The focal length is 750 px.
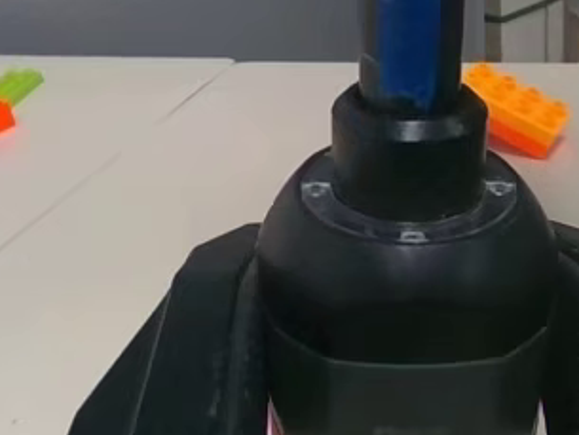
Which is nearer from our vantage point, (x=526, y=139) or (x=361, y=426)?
(x=361, y=426)

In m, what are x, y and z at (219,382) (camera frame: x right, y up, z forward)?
(-0.006, -0.014, 0.066)

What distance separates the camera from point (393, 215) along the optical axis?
0.075 m

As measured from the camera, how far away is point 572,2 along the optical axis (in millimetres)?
842

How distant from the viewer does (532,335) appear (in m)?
0.076

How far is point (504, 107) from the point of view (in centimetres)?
45.7

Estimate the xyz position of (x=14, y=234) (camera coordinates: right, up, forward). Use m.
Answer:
(-0.159, -0.009, 0.454)

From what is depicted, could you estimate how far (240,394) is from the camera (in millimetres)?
68

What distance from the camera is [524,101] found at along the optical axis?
1.503 feet

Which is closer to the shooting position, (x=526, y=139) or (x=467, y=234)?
(x=467, y=234)

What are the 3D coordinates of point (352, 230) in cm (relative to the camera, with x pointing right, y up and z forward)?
(0.6, -0.1, 7.4)

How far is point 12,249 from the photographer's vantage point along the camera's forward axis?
439mm

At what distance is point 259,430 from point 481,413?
0.073 feet

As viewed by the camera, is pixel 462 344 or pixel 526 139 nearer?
pixel 462 344

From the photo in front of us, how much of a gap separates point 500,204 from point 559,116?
0.403 m

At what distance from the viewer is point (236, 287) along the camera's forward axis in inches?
3.10

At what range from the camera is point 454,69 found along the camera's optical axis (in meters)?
0.071
